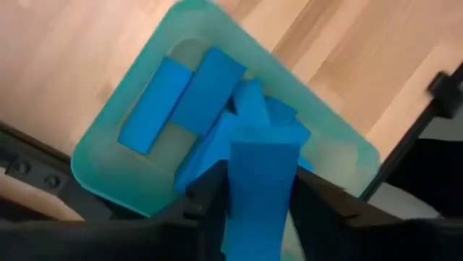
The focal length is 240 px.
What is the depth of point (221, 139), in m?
0.166
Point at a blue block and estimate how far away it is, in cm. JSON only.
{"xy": [142, 127], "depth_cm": 17.7}
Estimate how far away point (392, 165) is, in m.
0.269
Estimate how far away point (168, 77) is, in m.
0.173
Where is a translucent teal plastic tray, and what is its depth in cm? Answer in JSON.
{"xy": [127, 177], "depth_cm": 17.1}
